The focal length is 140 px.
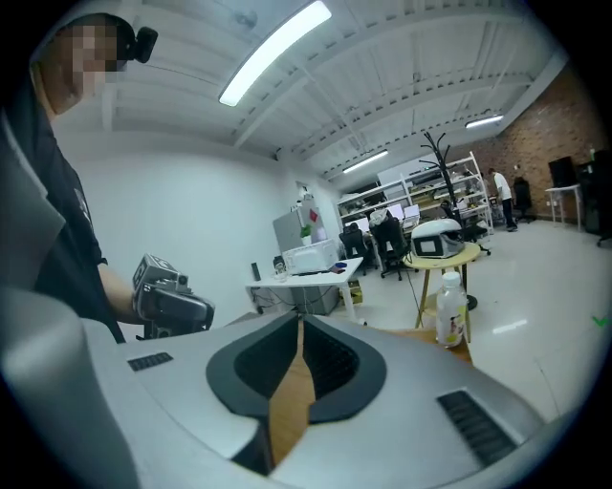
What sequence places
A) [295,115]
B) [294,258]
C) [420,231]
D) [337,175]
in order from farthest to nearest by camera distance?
[337,175] > [295,115] > [294,258] > [420,231]

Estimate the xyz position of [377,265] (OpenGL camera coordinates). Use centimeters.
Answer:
(170.3, -49.1, -309.5)

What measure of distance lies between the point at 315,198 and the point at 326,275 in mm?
2156

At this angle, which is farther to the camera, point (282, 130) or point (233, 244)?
point (282, 130)

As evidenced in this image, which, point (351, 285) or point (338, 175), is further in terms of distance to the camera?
point (338, 175)

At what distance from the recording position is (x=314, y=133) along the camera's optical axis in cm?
227.5

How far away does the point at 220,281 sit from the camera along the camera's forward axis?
139.1cm

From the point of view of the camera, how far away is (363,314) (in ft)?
5.276

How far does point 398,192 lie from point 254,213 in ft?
13.327

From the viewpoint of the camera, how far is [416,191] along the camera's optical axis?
2825 millimetres

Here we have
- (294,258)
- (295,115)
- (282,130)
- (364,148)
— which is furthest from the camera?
(364,148)

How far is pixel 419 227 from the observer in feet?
2.901

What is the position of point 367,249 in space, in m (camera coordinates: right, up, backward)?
(1.342, -0.126, -2.859)

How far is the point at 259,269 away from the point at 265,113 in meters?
1.979

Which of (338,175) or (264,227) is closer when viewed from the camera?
(264,227)

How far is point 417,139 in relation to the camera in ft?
8.611

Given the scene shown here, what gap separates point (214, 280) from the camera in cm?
134.7

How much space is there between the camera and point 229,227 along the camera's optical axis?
160.5cm

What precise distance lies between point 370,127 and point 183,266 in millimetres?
3791

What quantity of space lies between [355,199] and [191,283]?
427.2 centimetres

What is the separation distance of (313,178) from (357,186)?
229.7 cm

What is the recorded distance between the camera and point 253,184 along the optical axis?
200.3 centimetres

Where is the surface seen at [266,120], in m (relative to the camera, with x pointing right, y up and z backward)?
(-0.541, 1.814, -1.718)
